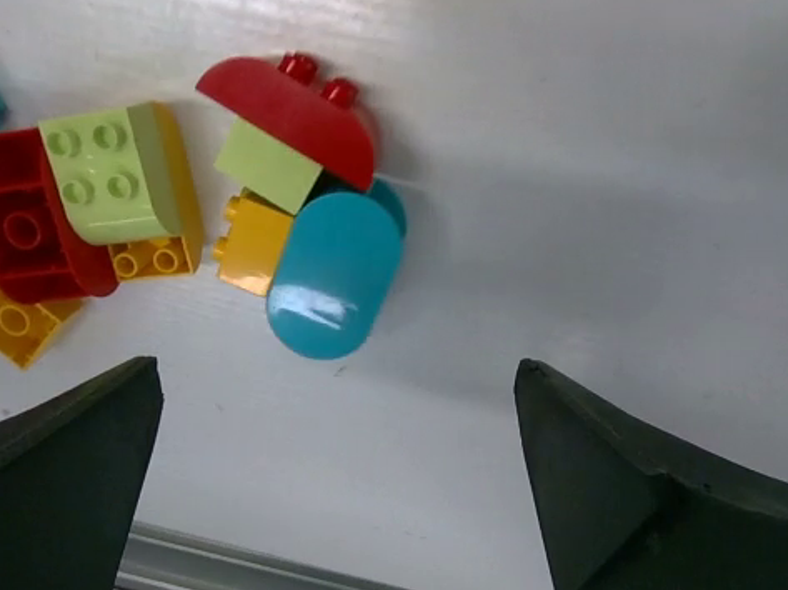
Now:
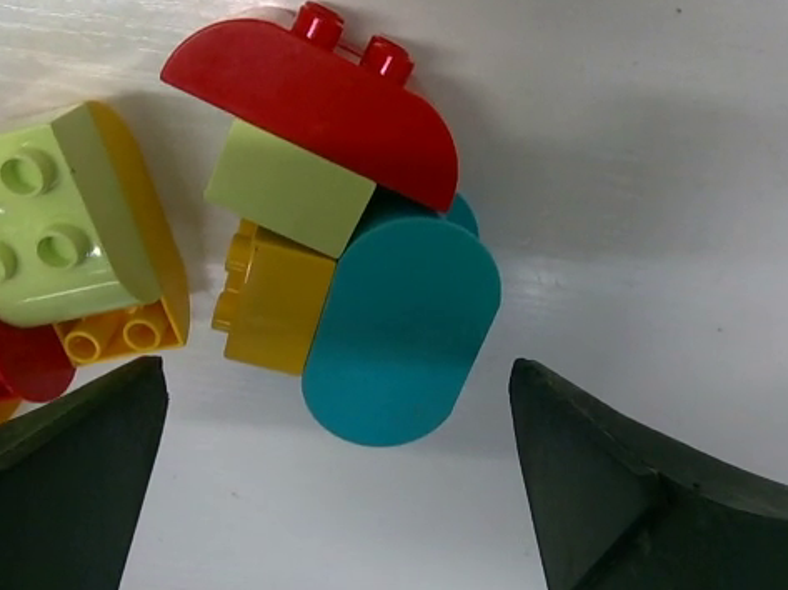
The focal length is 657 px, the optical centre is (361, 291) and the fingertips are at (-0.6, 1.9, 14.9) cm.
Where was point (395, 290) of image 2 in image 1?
[330, 241]
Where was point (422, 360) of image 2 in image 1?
[347, 295]
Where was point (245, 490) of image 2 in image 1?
[228, 402]
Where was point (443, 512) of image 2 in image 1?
[374, 438]
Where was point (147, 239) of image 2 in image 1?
[178, 195]
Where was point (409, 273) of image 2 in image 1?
[340, 230]
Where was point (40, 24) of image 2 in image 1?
[130, 52]
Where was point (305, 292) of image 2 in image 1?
[272, 237]
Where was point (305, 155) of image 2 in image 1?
[279, 145]
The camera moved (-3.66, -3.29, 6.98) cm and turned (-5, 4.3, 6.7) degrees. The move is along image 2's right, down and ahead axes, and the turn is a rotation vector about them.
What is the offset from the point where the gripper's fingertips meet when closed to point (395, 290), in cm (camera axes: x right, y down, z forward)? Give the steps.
Same point in image 1: (330, 241)
Lens distortion: small
Corrected for the turn = (330, 241) rotated by (5, -4.3, -6.7) degrees = (271, 189)
Parallax in x = 271 - 395 = -124 px
Pixels from centre = 271 - 361 = -90 px
Depth = (focal length · move right - pixels from centre · move ahead) / parallax = (657 · (-3.66) - (-90) · 6.98) / (-124) = (-2404.62 - (-628.2)) / (-124) = -1776.42 / (-124) = 14.3 cm
Right of the camera = (x - centre x) · depth / focal length = (395 - 361) · 14.3 / 657 = 0.7 cm
Down from the camera = (y - centre y) · depth / focal length = (290 - 291) · 14.3 / 657 = 0.0 cm
From the fingertips = (right, down, depth) - fingertips = (0.7, 0.0, 14.3) - (-0.6, 1.9, 14.9) = (1.3, -1.9, -0.6) cm
Between the fingers? maybe
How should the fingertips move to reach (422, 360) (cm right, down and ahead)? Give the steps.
Same point in image 1: (347, 295)
Lens distortion: small
Corrected for the turn = (347, 295) rotated by (5, -4.3, -6.7) degrees = (295, 242)
Parallax in x = 295 - 422 = -127 px
Pixels from centre = 295 - 361 = -66 px
Depth = (focal length · move right - pixels from centre · move ahead) / parallax = (657 · (-3.66) - (-66) · 6.98) / (-127) = (-2404.62 - (-460.68)) / (-127) = -1943.94 / (-127) = 15.3 cm
Right of the camera = (x - centre x) · depth / focal length = (422 - 361) · 15.3 / 657 = 1.4 cm
Down from the camera = (y - centre y) · depth / focal length = (360 - 291) · 15.3 / 657 = 1.6 cm
From the fingertips = (right, down, depth) - fingertips = (1.4, 1.6, 15.3) - (-0.6, 1.9, 14.9) = (2.0, -0.3, 0.4) cm
Between the fingers? maybe
